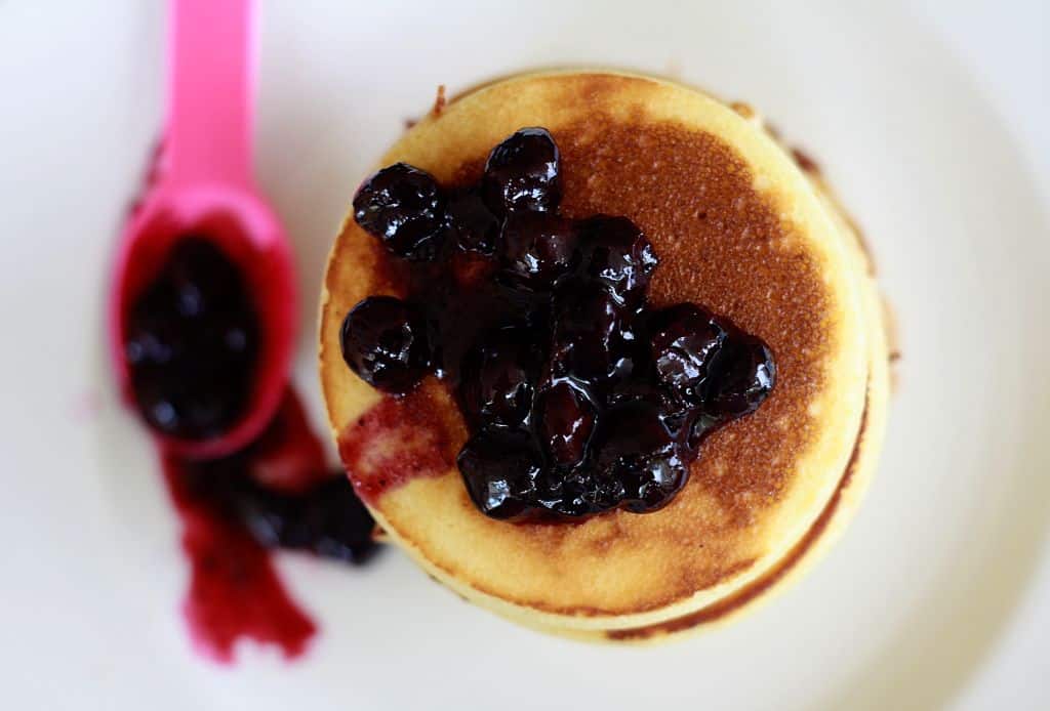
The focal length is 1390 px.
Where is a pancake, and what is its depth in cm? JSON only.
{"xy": [705, 260], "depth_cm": 21.3}
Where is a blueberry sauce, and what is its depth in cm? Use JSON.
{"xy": [542, 339], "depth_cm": 19.9}
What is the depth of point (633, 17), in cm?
26.2
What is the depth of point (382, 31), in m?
0.263
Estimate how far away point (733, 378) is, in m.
0.196
